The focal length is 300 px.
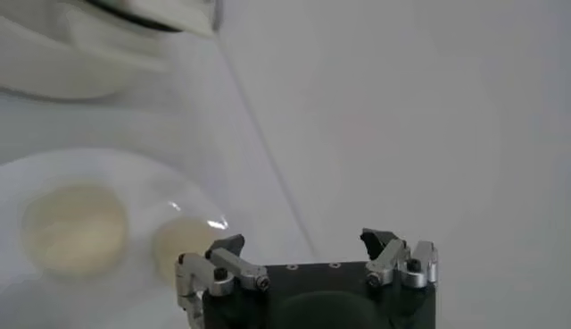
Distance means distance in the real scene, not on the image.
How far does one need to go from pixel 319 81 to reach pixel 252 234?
1.055ft

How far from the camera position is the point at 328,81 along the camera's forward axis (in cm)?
57.7

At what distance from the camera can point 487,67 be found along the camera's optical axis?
0.46 metres

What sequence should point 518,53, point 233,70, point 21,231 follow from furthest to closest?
point 233,70 → point 518,53 → point 21,231

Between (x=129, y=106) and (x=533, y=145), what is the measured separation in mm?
600

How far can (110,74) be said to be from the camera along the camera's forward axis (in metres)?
0.33

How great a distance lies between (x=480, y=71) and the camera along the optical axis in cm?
46.4

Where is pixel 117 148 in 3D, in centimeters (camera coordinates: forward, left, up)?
(35.9, 21.0, 2.6)

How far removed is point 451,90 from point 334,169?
0.814 ft

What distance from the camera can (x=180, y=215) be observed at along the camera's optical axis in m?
0.38

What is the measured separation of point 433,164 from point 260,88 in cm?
38.1

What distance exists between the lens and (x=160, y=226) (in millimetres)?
353

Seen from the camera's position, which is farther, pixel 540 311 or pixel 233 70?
pixel 233 70

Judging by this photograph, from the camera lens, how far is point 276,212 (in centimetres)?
59.5

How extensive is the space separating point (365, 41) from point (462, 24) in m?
0.15

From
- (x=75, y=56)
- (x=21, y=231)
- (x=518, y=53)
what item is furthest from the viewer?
(x=518, y=53)

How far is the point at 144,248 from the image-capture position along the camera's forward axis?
0.33 meters

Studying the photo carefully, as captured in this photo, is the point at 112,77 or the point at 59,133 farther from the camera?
the point at 112,77

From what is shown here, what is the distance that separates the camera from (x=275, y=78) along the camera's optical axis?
2.062 feet

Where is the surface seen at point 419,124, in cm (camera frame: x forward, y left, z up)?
(51.6, -23.2, 8.0)

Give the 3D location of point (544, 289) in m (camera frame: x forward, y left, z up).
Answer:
(0.469, -0.413, -0.191)

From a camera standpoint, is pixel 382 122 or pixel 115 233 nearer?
pixel 115 233

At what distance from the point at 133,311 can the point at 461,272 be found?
1.704ft
